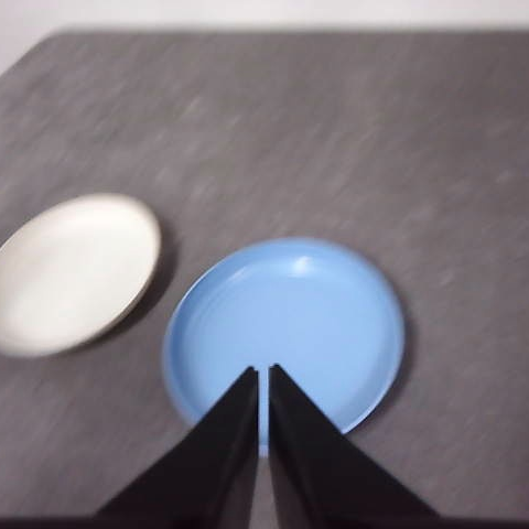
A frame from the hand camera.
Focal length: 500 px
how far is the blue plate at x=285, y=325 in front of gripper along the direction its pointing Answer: approximately 286 millimetres
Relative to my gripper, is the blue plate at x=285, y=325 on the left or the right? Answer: right
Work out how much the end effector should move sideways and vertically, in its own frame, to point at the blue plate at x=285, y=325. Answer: right: 22 millimetres, down: 139 millimetres
